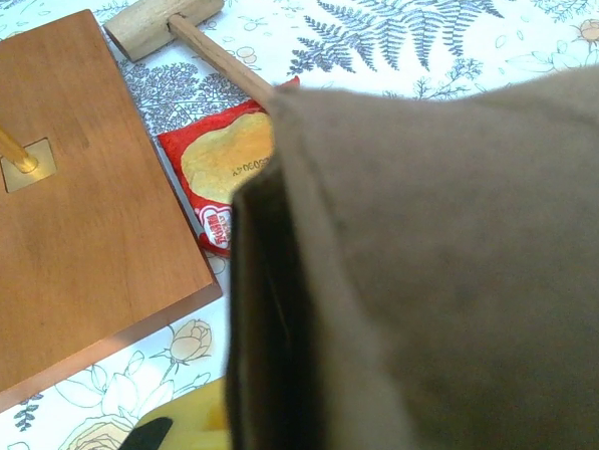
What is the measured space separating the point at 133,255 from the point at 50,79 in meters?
0.130

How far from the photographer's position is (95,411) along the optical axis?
15.8 centimetres

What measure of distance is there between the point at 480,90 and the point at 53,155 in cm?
23.1

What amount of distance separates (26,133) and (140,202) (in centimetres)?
8.4

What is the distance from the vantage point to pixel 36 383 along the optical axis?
0.155m

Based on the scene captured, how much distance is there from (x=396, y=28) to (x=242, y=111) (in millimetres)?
118

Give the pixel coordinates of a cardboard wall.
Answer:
(424,278)

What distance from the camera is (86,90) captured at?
8.47 inches

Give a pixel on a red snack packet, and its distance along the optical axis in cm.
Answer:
(220,179), 17.5 cm

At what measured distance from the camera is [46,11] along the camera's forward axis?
28.0cm

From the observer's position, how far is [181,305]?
16.3cm

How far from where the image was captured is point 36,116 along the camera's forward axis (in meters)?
0.209

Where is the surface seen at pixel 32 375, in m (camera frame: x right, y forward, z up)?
(-0.104, 0.149, -0.058)

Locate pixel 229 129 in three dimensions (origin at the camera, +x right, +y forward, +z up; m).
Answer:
(-0.036, 0.202, 0.049)

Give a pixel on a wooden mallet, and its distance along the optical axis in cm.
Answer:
(165, 11), 23.4 cm

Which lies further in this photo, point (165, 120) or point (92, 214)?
point (165, 120)

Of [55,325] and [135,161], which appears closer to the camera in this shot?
[55,325]

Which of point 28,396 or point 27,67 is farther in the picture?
point 27,67

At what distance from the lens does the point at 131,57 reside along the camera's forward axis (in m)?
0.238

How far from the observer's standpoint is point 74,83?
8.58 inches
